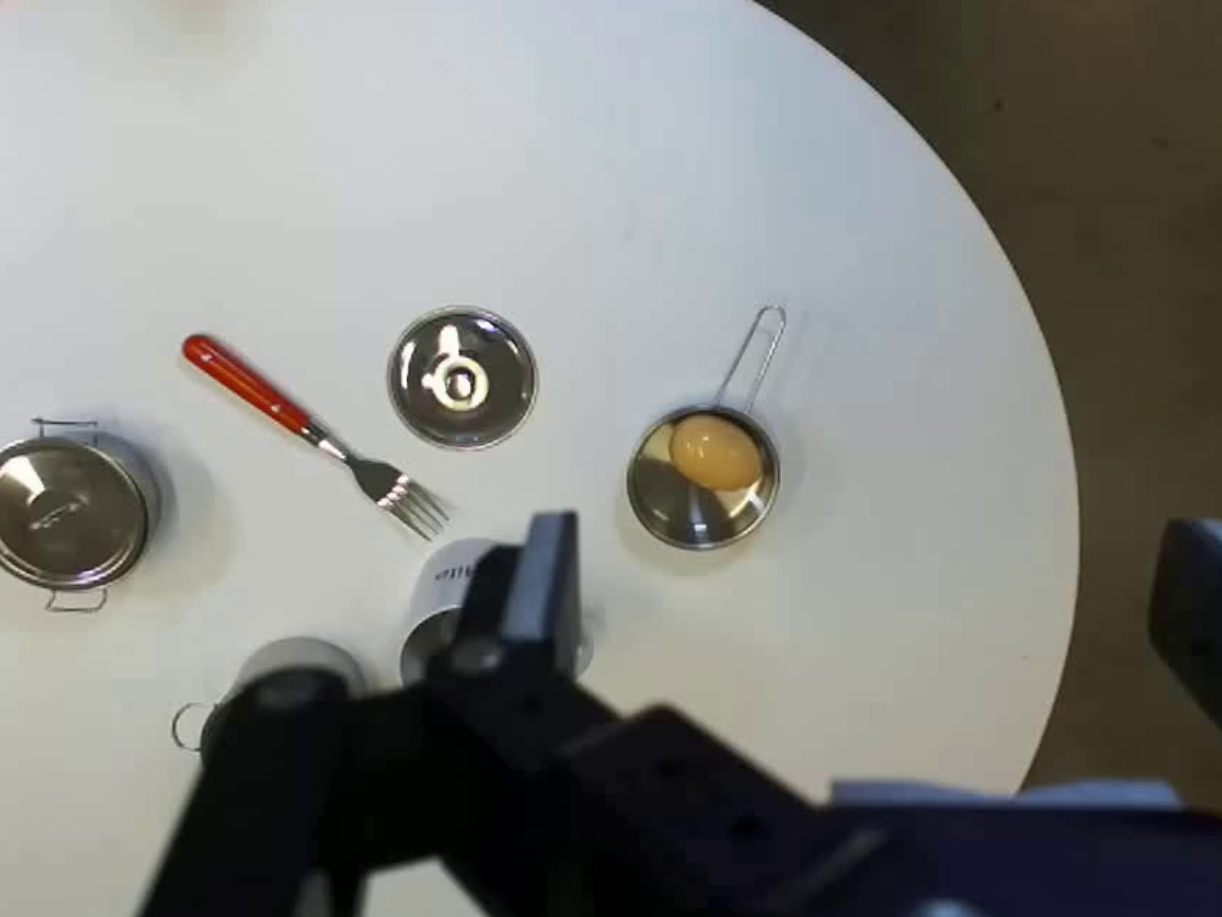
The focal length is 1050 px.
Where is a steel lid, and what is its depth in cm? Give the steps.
Location: (462, 362)
Endpoints: (387, 378), (536, 378)
Span in the image = 536 - 387 = 149 px
True span ≈ 9.2 cm
Distance = focal length * true span / span in the image = 1050 * 9.2 / 149 = 64.8 cm
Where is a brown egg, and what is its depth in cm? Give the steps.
Location: (716, 456)
Endpoints: (670, 452), (759, 452)
Span in the image = 759 - 670 = 89 px
True span ≈ 5.6 cm
Distance = focal length * true span / span in the image = 1050 * 5.6 / 89 = 66.1 cm
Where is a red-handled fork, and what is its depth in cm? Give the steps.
Location: (404, 499)
Endpoints: (183, 343), (441, 525)
Span in the image = sqrt((441 - 183)^2 + (525 - 343)^2) = 316 px
True span ≈ 19.1 cm
Distance = focal length * true span / span in the image = 1050 * 19.1 / 316 = 63.5 cm
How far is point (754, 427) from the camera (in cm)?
66.2
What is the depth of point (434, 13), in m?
0.599
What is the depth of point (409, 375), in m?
0.656
